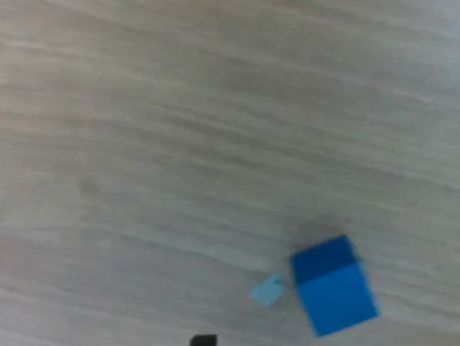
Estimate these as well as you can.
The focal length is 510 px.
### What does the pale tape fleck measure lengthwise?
15 mm or so.

